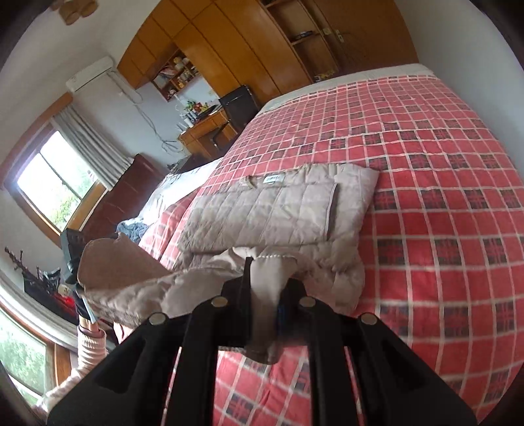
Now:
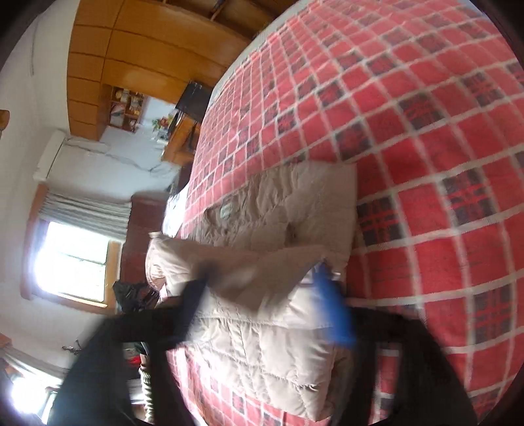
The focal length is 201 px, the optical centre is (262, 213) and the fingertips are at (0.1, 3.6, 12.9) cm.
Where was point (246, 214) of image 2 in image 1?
[294, 182]
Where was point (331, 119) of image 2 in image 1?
[369, 151]
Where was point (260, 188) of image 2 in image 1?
[311, 170]
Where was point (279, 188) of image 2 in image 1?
[326, 172]
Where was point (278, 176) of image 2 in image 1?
[327, 166]
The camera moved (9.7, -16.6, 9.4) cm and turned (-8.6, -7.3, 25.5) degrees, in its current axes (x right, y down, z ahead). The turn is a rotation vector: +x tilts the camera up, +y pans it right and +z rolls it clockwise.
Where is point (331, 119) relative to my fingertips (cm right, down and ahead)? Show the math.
In image 1: (369, 151)
Lens distortion: too large to triangulate
Estimated depth ≈ 23.5 cm
Right of the camera ≈ 9.2 cm
Down from the camera ≈ -12.6 cm
Offset = (right, down, depth) − fingertips = (9.2, -12.6, 23.5) − (0.1, 3.6, 12.9) = (9.1, -16.2, 10.6) cm
Would closing now pinch that exact spot? no
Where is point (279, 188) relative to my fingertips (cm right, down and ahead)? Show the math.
In image 1: (326, 172)
Lens distortion: too large to triangulate
Estimated depth ≈ 25.5 cm
Right of the camera = (x − centre x) × depth ÷ focal length = (279 − 262) × 25.5 ÷ 201 = 2.2 cm
Down from the camera = (y − centre y) × depth ÷ focal length = (188 − 213) × 25.5 ÷ 201 = -3.2 cm
Offset = (right, down, depth) − fingertips = (2.2, -3.2, 25.5) − (0.1, 3.6, 12.9) = (2.1, -6.8, 12.6) cm
Would closing now pinch that exact spot? no
